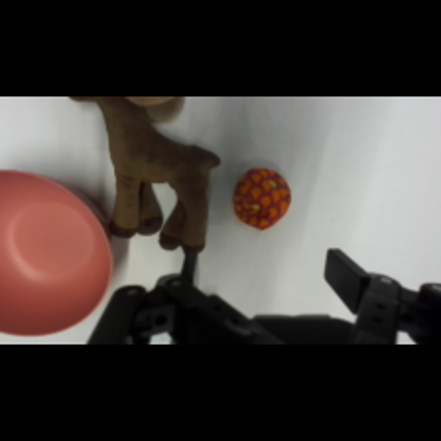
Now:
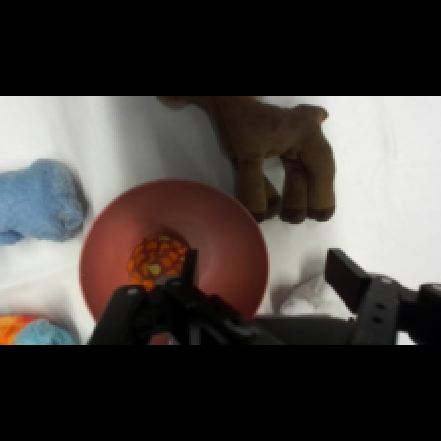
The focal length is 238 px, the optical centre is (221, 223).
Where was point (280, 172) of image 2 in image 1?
[172, 197]
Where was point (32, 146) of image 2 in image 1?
out of view
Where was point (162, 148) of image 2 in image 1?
[61, 137]
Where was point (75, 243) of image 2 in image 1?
out of view
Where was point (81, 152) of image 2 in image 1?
out of view
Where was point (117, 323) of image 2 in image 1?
on the gripper
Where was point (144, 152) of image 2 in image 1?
[42, 135]
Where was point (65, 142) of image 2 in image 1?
out of view
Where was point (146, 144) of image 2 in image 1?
[45, 128]
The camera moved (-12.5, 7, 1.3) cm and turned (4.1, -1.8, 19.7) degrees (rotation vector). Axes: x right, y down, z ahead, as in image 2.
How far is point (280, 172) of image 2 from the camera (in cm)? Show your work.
Same point in image 1: (172, 197)
Lens distortion: small
Without the rotation = (172, 197) rotated by (-4.1, 1.8, -19.7) degrees = (177, 230)
Disparity in x = 177 - 280 = -103 px
Pixels from centre = 177 - 221 = -44 px
Depth = (focal length · move right - pixels from centre · move ahead) / disparity = (238 · (-12.5) - (-44) · 1.3) / (-103) = (-2975 - (-57.2)) / (-103) = -2917.8 / (-103) = 28.3 cm
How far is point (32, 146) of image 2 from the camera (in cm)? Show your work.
Same point in image 1: out of view, so can't triangulate
Depth by eye ≈ 24.8 cm
